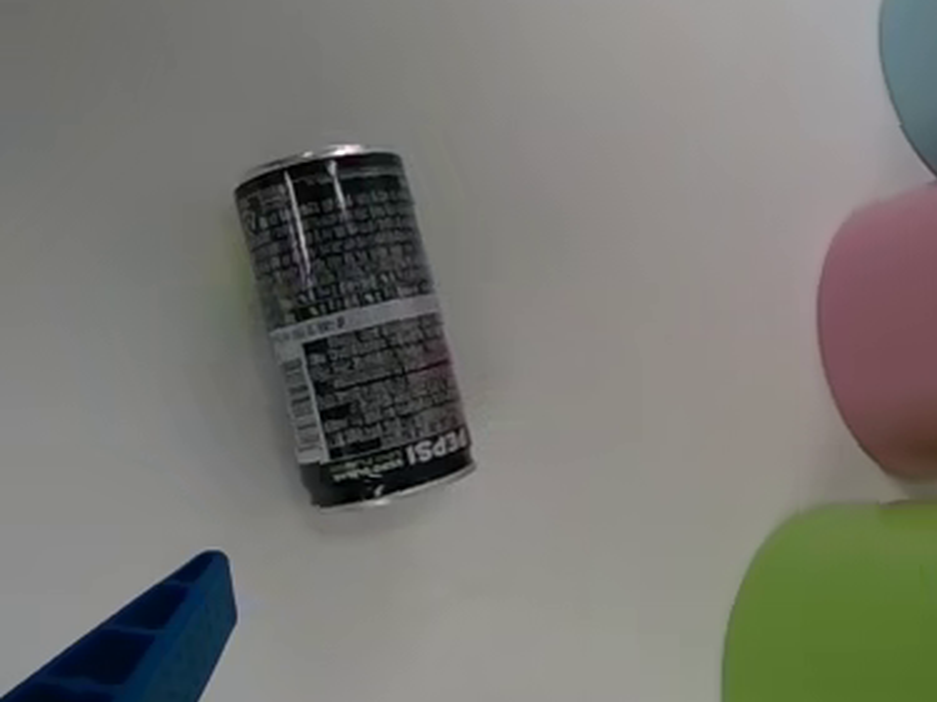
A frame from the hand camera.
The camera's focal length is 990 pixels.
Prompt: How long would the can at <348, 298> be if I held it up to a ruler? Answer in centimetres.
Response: 10.3 centimetres

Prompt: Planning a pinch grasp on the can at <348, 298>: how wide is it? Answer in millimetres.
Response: 50 millimetres

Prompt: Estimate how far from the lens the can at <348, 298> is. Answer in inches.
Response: 11.3 inches

